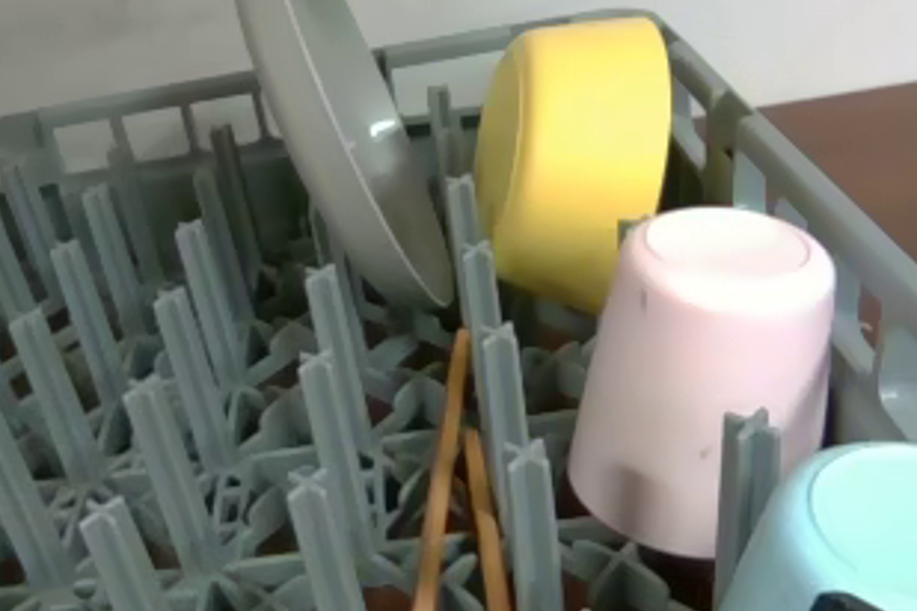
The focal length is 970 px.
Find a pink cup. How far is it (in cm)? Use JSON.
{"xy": [722, 298], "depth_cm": 25.0}
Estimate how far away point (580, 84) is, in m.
0.342
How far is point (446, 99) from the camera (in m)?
0.510
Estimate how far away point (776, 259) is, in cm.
26.1
